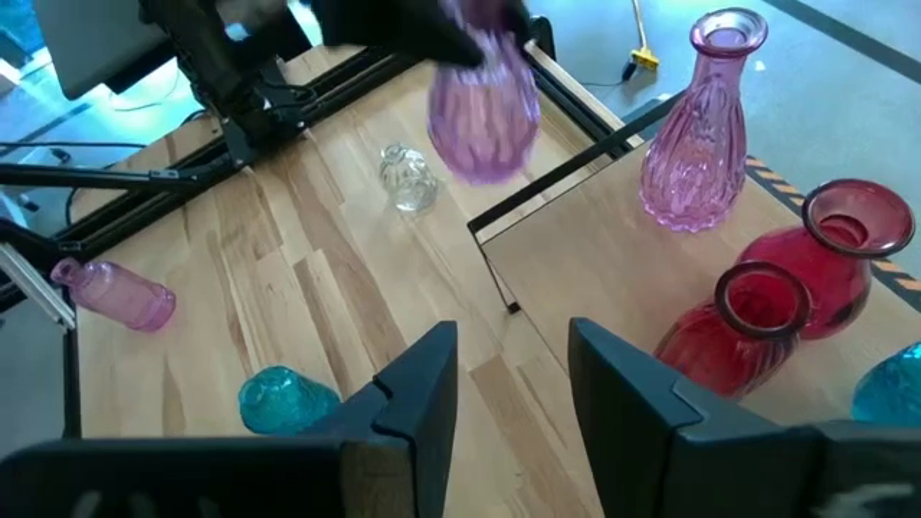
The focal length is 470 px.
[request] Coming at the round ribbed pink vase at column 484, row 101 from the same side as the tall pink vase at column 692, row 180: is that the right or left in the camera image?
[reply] Right
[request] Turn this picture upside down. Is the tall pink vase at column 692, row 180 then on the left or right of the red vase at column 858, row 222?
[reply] Right
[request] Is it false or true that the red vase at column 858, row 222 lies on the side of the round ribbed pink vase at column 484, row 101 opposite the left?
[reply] True
